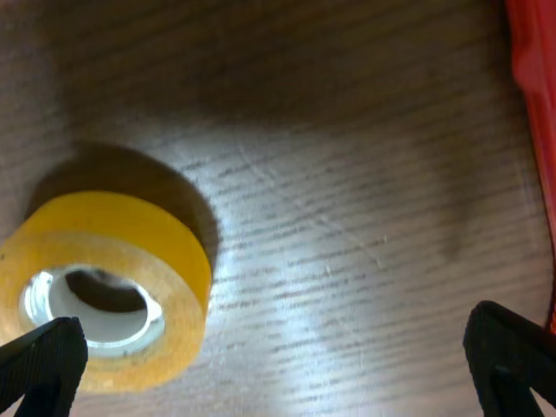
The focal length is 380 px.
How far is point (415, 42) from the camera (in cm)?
8.1
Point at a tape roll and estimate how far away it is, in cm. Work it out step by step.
Position in the image: (103, 232)
Opposite edges: (7, 240), (202, 340)
Span in pixels = sqrt((202 - 7)^2 + (340 - 240)^2) = 219 px
True span: about 5.2 cm
Distance from the camera = focal length * true span / span in pixels = 380 * 5.2 / 219 = 9.0 cm
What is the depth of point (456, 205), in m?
0.100
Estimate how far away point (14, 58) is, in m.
0.082
